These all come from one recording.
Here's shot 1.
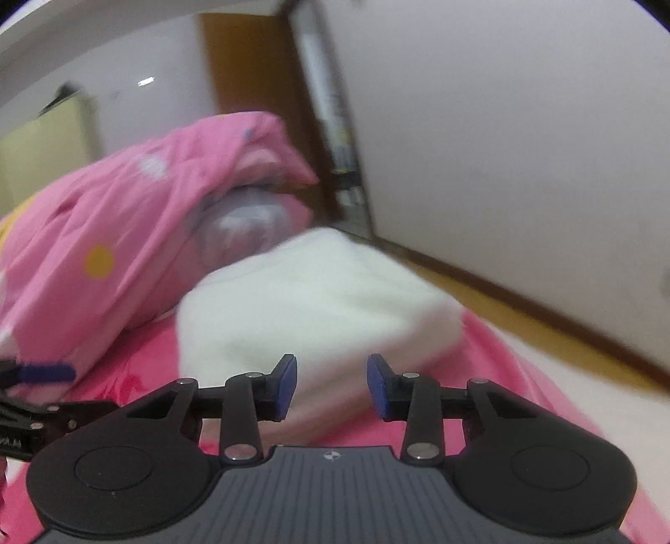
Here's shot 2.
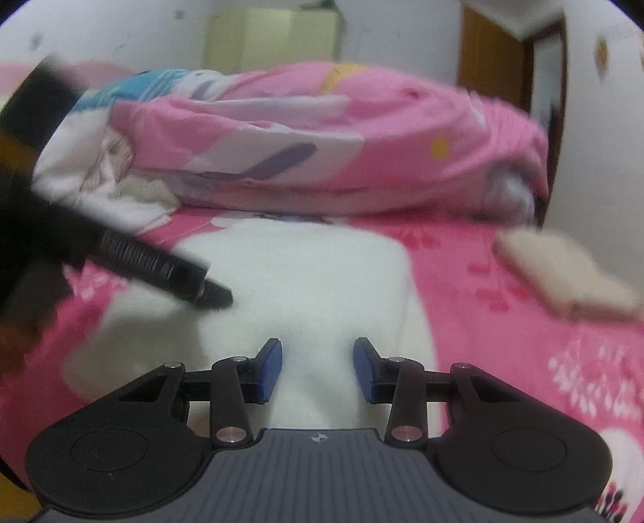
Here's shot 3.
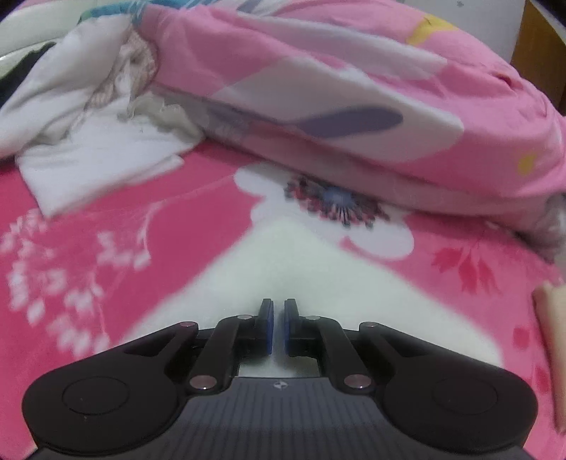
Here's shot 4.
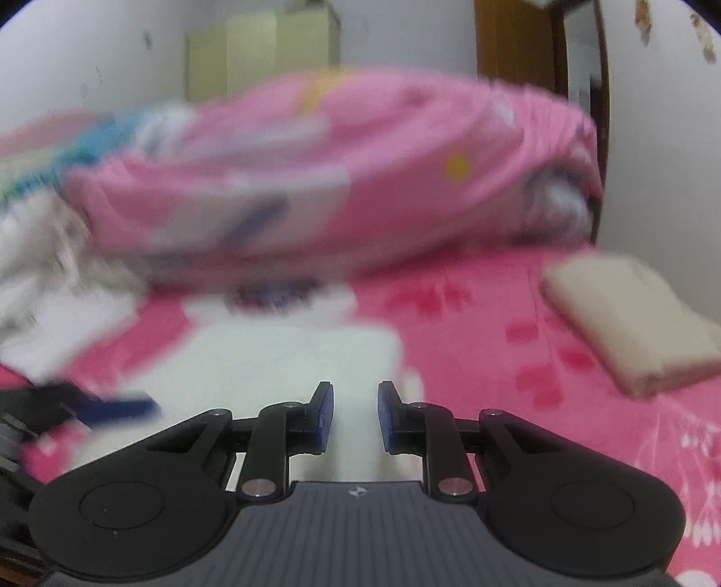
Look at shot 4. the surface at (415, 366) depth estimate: 31 centimeters
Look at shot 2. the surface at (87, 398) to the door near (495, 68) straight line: 277 centimeters
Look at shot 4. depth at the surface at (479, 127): 46 centimeters
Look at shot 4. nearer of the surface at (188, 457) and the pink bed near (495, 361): the surface at (188, 457)
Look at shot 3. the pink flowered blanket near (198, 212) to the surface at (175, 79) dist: 24 centimeters
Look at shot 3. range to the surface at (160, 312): 16 centimeters
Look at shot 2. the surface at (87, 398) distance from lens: 11 centimeters
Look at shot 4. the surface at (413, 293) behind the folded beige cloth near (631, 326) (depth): 18 centimeters
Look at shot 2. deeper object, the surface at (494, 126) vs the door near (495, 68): the door near (495, 68)
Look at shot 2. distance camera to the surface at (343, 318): 16 centimeters
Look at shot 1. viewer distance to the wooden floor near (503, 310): 111 centimeters
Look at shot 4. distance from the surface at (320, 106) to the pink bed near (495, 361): 45 centimeters
